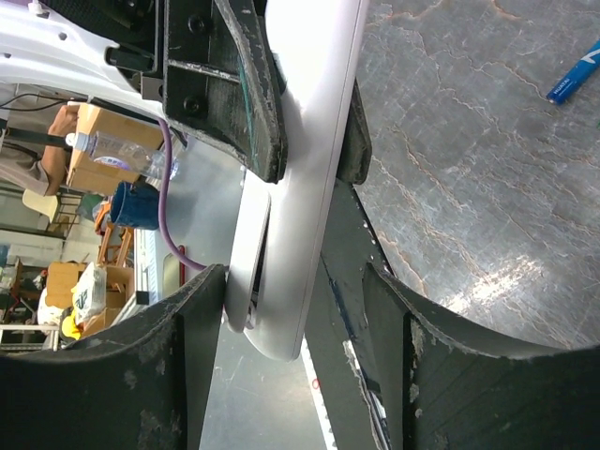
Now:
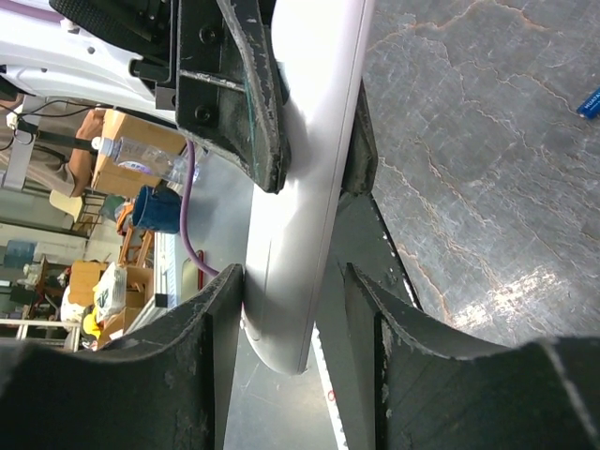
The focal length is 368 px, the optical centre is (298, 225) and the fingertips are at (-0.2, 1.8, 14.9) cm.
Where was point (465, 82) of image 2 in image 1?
[441, 70]
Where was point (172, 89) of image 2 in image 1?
[159, 79]
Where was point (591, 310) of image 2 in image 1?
[562, 288]
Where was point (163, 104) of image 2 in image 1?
[150, 94]
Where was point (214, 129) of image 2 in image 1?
[204, 120]
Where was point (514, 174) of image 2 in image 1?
[488, 160]
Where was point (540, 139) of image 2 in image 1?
[513, 124]
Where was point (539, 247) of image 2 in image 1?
[513, 230]
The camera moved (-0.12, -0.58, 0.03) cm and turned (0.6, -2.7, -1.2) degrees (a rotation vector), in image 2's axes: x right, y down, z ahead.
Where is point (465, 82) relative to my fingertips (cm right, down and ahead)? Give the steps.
In image 1: (441, 70)
Lens distortion: small
Without the rotation = (441, 70) rotated by (-0.6, 2.7, 1.2) degrees = (464, 75)
Parallax in y = 75 - 82 = -7 px, too small to triangulate
Depth by eye ≈ 30.6 cm
Right of the camera ≈ 14.1 cm
Down from the camera ≈ -12.1 cm
From the fingertips = (right, down, depth) - fingertips = (14.1, -12.1, 30.6) - (-0.2, 1.8, 14.9) = (14.3, -13.9, 15.7) cm
Between the fingers? no
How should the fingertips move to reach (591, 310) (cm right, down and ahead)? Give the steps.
In image 1: (562, 288)
Lens distortion: small
Without the rotation = (562, 288) rotated by (-0.6, 2.7, 1.2) degrees = (588, 300)
Parallax in y = 300 - 310 = -10 px
Pixels from centre = 300 - 225 = 75 px
Depth = (focal length * move down - pixels from centre * move ahead) / parallax = (368 * (-0.58) - 75 * 0.03) / (-10) = (-213.44 - 2.25) / (-10) = -215.69 / (-10) = 21.6 cm
Right of the camera ≈ 17.5 cm
Down from the camera ≈ 5.1 cm
From the fingertips = (right, down, depth) - fingertips = (17.5, 5.1, 21.6) - (-0.2, 1.8, 14.9) = (17.7, 3.3, 6.7) cm
Between the fingers? no
